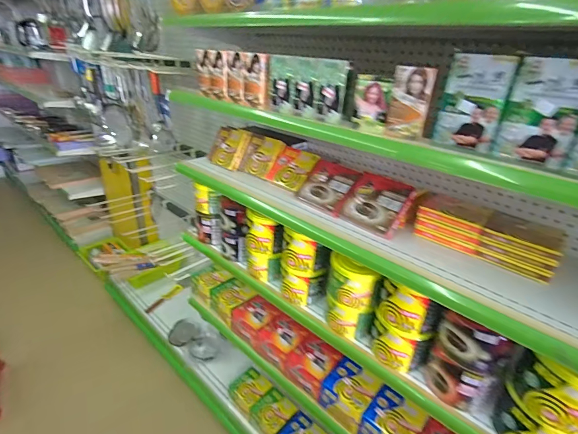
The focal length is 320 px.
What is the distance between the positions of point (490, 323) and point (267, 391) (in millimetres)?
1170

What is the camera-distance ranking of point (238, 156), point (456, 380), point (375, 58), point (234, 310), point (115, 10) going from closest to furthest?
point (456, 380)
point (375, 58)
point (238, 156)
point (234, 310)
point (115, 10)

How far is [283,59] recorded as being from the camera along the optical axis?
2.372 ft

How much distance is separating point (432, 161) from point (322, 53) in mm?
653

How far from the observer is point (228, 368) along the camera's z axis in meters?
1.64

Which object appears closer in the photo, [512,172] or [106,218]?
[512,172]

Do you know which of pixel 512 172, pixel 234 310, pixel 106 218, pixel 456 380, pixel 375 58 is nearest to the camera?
pixel 512 172

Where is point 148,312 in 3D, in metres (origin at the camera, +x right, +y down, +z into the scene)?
(-0.886, 0.602, 2.026)

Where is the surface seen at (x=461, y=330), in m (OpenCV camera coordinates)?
(0.346, 0.227, 0.644)

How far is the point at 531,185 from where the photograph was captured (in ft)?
1.69

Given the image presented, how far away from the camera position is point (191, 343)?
1.74 m

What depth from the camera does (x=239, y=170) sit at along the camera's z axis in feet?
3.65

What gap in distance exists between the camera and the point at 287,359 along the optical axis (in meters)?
1.08

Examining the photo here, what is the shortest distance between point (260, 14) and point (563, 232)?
931mm

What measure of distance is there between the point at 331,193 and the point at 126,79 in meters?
1.23

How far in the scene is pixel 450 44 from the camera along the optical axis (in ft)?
2.63

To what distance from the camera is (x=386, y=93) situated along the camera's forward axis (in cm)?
59.2

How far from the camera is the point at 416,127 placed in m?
0.58

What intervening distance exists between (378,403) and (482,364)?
444 mm

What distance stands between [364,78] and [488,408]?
76.4 centimetres

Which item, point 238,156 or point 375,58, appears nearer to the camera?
point 375,58

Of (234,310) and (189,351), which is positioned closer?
(234,310)

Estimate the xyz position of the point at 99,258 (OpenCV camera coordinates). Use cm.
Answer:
(-129.8, 28.2, 217.9)
